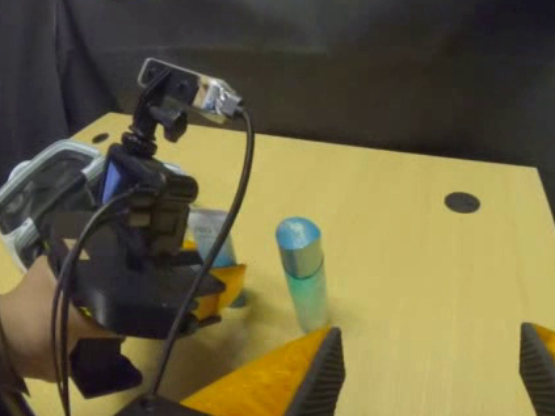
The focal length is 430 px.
[request] Camera distance of the spot at pixel <343, 62>? In millimetres, please. Format: JSON
[reply] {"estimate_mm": 676}
[request] Depth reading at the spot at pixel <488, 5>? In millimetres, please. Format: JSON
[reply] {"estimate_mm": 512}
[request] So how far away from us is the spot at pixel <382, 193> in this picture? In millimetres, please. Format: JSON
[reply] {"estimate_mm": 636}
[request] how far the spot at pixel <343, 62> from the spot at pixel <382, 193>
In millimetres, please. Format: JSON
[reply] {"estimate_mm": 273}
